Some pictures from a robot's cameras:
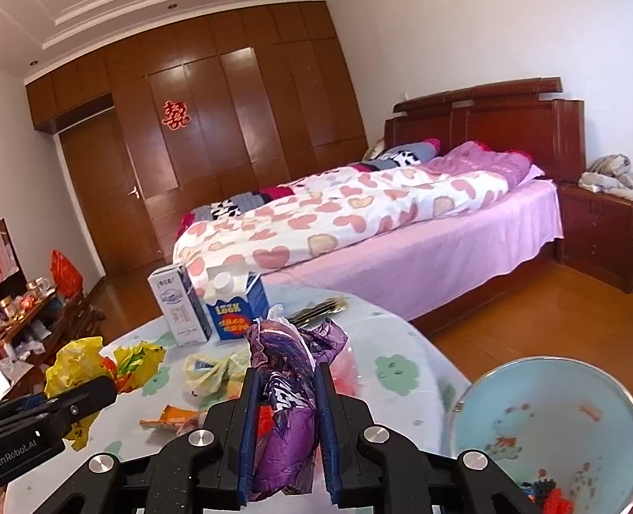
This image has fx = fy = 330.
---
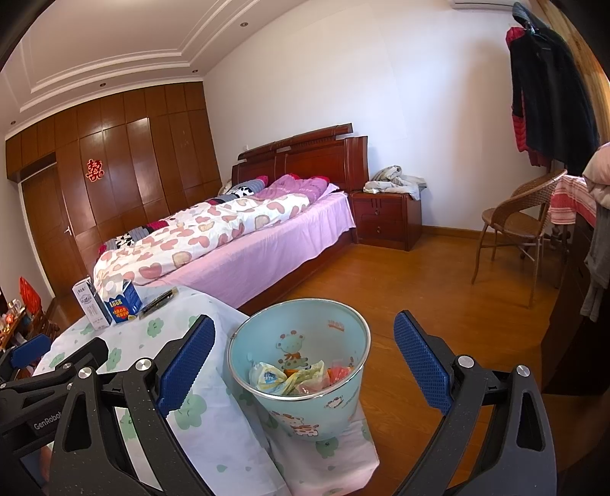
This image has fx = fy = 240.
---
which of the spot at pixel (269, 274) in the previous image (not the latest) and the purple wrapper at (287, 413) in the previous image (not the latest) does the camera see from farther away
spot at pixel (269, 274) in the previous image (not the latest)

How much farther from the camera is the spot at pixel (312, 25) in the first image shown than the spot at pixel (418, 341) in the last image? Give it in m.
3.24

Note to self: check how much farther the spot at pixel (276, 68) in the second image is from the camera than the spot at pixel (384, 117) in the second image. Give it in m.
0.45

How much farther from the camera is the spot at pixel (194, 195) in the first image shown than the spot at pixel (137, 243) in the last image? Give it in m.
1.93

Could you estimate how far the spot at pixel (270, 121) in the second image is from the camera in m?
2.69

